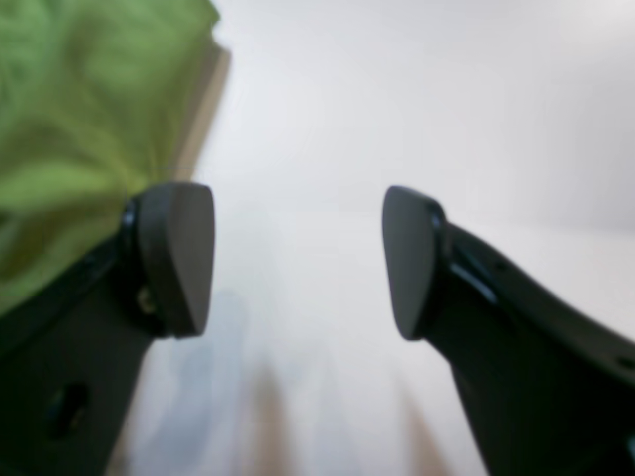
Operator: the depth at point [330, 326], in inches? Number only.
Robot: 6.8
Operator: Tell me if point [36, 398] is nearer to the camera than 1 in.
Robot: No.
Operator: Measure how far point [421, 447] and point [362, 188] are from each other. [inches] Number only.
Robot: 5.0
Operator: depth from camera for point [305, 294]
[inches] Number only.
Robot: 6.9
